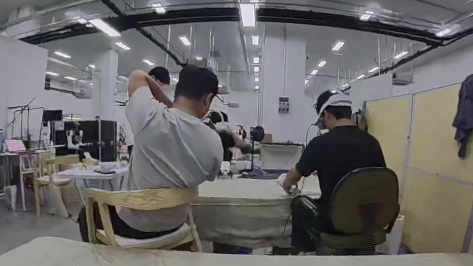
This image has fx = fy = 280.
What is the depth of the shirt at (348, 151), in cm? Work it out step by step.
Real size ≈ 38.5 cm
Opposite edges: (316, 173), (372, 136)
Size in pixels = sqrt((372 - 316)^2 + (173 - 136)^2) = 67 px
Distance = focal length * real size / size in pixels = 280 * 38.5 / 67 = 160.9 cm
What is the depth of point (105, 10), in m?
5.847
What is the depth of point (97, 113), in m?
7.309
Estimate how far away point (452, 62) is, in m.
6.745
